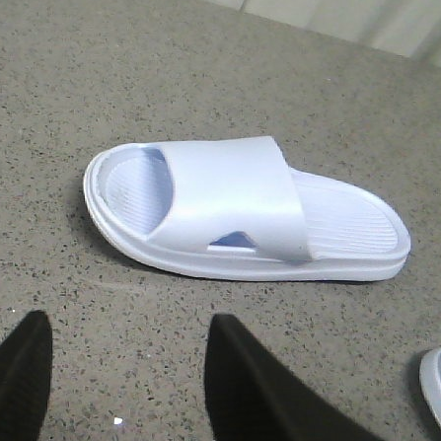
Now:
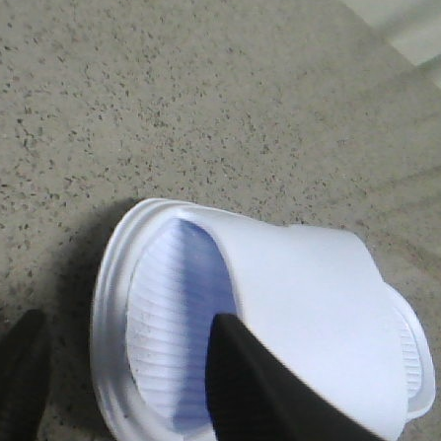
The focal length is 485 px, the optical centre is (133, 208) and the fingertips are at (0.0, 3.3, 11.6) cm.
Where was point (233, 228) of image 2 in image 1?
[173, 144]
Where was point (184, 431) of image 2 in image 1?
[149, 233]
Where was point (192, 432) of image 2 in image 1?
[152, 232]
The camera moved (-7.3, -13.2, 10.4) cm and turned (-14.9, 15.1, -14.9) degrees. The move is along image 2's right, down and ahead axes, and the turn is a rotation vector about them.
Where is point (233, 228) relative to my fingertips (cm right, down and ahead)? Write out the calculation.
Match in image 1: (173, 144)
Lens distortion: small
With the camera's turn undone = (173, 144) rotated by (14.9, -15.1, 14.9) degrees = (77, 4)
Shift in y = 4 - 228 = -224 px
Pixels from centre = 4 - 208 = -204 px
Depth = (focal length · move down - pixels from centre · move ahead) / shift = (485 · (-13.2) - (-204) · 10.4) / (-224) = (-6402 - (-2121.6)) / (-224) = -4280.4 / (-224) = 19.1 cm
Right of the camera = (x - centre x) · depth / focal length = (233 - 133) · 19.1 / 485 = 3.9 cm
Down from the camera = (y - centre y) · depth / focal length = (228 - 208) · 19.1 / 485 = 0.8 cm
From the fingertips = (right, down, depth) - fingertips = (3.9, 0.8, 19.1) - (0.0, 3.3, 11.6) = (3.9, -2.5, 7.5) cm
Would closing now pinch that exact spot? no
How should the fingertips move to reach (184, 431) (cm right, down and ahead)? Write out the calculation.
Match in image 1: (149, 233)
Lens distortion: small
With the camera's turn undone = (149, 233) rotated by (14.9, -15.1, 14.9) degrees = (29, 91)
Shift in y = 91 - 431 = -340 px
Pixels from centre = 91 - 208 = -117 px
Depth = (focal length · move down - pixels from centre · move ahead) / shift = (485 · (-13.2) - (-117) · 10.4) / (-340) = (-6402 - (-1216.8)) / (-340) = -5185.2 / (-340) = 15.3 cm
Right of the camera = (x - centre x) · depth / focal length = (184 - 133) · 15.3 / 485 = 1.6 cm
Down from the camera = (y - centre y) · depth / focal length = (431 - 208) · 15.3 / 485 = 7.0 cm
From the fingertips = (right, down, depth) - fingertips = (1.6, 7.0, 15.3) - (0.0, 3.3, 11.6) = (1.6, 3.7, 3.7) cm
Would closing now pinch that exact spot? no
